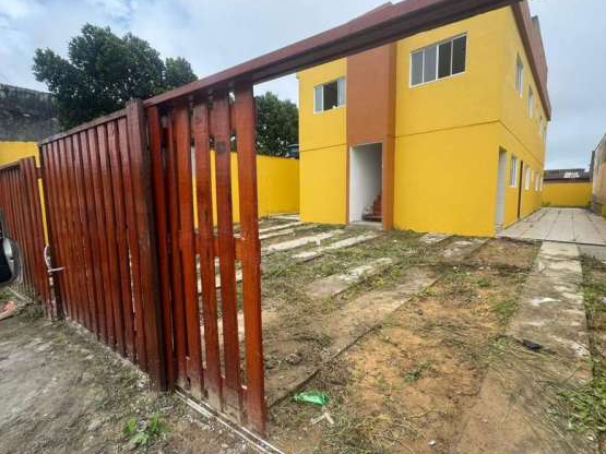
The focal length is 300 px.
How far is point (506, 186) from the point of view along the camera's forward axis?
27.6 ft

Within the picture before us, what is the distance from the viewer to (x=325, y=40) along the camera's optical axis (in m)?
1.19

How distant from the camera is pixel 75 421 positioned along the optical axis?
6.51ft

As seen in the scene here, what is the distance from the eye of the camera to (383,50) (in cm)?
882

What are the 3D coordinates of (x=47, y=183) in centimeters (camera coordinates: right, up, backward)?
(-269, 46, -326)

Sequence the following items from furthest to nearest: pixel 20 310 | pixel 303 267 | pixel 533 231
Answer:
1. pixel 533 231
2. pixel 303 267
3. pixel 20 310

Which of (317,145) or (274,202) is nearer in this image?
(317,145)

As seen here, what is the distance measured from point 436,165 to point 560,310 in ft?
19.4

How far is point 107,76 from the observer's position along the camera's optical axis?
1436cm

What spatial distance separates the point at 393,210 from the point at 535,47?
8827mm

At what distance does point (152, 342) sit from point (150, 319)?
169mm

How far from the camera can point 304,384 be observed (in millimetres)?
2219

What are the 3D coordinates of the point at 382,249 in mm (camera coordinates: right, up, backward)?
(1846, -507, -6866)

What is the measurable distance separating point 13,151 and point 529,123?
1689cm

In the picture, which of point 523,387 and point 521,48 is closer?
point 523,387

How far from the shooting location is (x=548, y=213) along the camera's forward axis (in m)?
15.1

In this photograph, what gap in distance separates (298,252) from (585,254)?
5.82m

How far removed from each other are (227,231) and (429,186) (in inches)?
325

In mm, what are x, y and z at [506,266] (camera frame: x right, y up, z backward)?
(3573, -694, -5165)

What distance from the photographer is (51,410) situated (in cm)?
210

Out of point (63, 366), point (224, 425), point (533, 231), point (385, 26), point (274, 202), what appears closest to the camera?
point (385, 26)

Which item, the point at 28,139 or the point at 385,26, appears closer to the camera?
the point at 385,26

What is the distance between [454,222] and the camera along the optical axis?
828 cm
